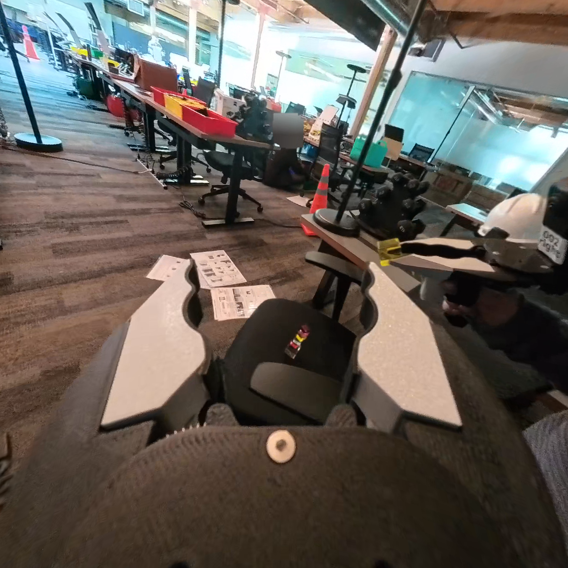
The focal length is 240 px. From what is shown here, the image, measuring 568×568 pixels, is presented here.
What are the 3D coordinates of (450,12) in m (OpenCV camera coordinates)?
(3.256, -5.286, 4.646)

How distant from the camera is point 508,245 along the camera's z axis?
0.932 feet

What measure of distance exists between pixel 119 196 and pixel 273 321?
2230 millimetres

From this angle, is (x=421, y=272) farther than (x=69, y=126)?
No

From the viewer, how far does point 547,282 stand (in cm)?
25.2

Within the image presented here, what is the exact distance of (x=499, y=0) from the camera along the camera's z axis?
12.307 feet

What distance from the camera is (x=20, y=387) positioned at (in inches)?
36.32

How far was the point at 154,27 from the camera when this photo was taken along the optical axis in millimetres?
4988

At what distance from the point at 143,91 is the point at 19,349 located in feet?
9.914

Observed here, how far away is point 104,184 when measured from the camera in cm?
236.8

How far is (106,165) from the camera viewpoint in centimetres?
270.8

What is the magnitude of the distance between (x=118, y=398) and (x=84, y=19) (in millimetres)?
7291

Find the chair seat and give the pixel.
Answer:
[288,335]

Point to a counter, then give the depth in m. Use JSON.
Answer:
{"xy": [344, 243], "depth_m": 1.063}

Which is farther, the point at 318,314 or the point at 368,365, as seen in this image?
the point at 318,314

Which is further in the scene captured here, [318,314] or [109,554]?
[318,314]

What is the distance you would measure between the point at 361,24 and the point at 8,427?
7127 mm

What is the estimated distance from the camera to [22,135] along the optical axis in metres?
2.548

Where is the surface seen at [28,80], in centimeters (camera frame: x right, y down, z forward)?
(-529.4, -423.2, 494.4)
